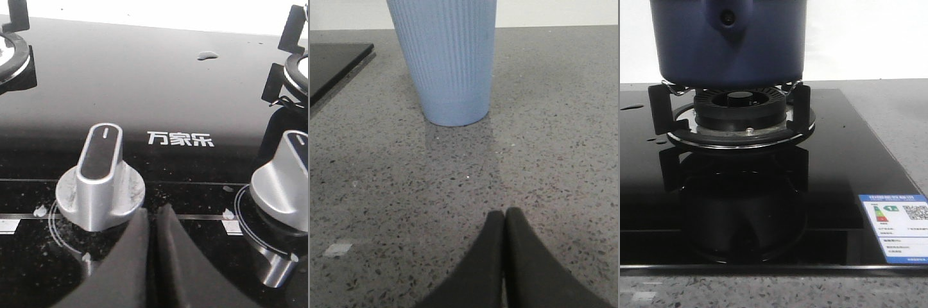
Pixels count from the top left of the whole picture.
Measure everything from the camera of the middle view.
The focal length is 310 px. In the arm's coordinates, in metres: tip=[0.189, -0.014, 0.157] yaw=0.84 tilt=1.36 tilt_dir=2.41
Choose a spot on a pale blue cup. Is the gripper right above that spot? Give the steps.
Pale blue cup: pixel (449, 58)
Where the gripper would land: (511, 295)
Error right in the image ≈ -0.034 m
Error up in the image ≈ 0.128 m
Image right, in the arm's axes = (cos(yaw), sin(yaw)) = (cos(0.84), sin(0.84)) = (0.667, 0.745)
Image up, in the arm's axes = (-sin(yaw), cos(yaw)) = (-0.745, 0.667)
Move = error right · image right + error up · image up = -0.034 · (0.667, 0.745) + 0.128 · (-0.745, 0.667) = (-0.118, 0.060) m
New position = tip + move = (0.189, -0.014) + (-0.118, 0.060) = (0.071, 0.046) m
Length of the move = √((-0.118)² + 0.060²) = 0.132 m
Lined up (within 0.02 m)? 0.132 ≥ 0.02, so no
